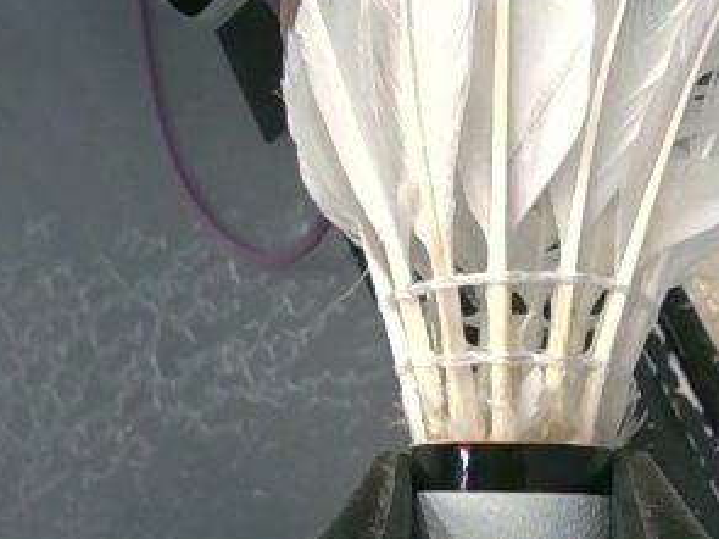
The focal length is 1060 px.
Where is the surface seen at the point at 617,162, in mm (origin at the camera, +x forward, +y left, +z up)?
(123, -30, 13)

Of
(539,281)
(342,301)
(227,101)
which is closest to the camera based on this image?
(539,281)

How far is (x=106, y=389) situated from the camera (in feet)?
1.878

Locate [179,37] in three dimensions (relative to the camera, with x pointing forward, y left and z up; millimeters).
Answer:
(550, 85, 112)

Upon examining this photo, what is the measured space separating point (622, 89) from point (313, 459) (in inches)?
15.17

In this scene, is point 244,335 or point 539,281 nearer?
point 539,281

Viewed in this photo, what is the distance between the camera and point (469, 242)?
127mm

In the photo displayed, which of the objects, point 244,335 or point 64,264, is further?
point 64,264

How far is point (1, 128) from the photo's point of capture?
0.631 m

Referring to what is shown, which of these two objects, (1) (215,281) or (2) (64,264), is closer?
(1) (215,281)

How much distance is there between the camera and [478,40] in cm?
12.3

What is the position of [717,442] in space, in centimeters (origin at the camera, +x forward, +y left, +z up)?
(38.1, -13.5, -6.5)

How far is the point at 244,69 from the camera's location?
52.2 centimetres

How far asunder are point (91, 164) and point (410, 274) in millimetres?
480

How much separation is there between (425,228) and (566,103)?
0.022 metres

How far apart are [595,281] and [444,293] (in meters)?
0.018

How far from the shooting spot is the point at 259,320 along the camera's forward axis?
0.511 meters

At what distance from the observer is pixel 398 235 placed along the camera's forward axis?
13.1 cm

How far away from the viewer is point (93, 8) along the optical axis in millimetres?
589

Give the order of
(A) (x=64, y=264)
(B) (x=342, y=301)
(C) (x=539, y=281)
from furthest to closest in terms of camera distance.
(A) (x=64, y=264) > (B) (x=342, y=301) > (C) (x=539, y=281)

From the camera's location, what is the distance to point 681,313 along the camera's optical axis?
395 mm

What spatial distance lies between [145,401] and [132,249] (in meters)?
0.077

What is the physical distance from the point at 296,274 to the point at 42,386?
18.5cm
